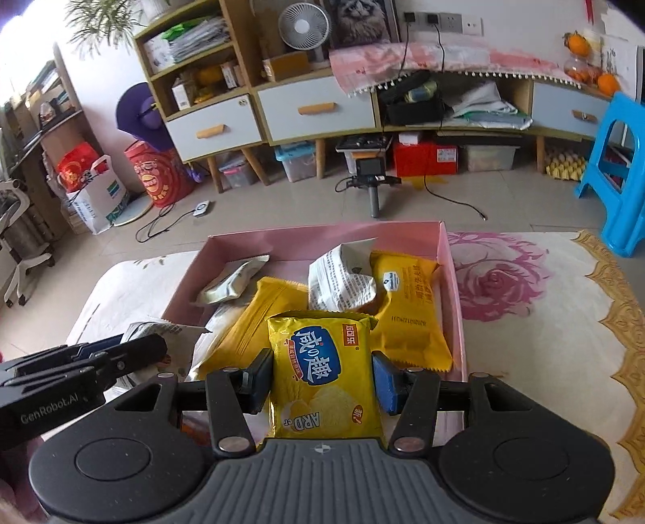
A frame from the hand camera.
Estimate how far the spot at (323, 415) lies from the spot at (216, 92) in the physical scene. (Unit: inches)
about 47.0 inches
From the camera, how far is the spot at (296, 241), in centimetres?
about 30.5 centimetres
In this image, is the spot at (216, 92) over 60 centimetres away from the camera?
yes
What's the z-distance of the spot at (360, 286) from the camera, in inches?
about 8.8 inches
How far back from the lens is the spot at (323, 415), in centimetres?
about 11.4 centimetres
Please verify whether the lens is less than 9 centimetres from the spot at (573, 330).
no
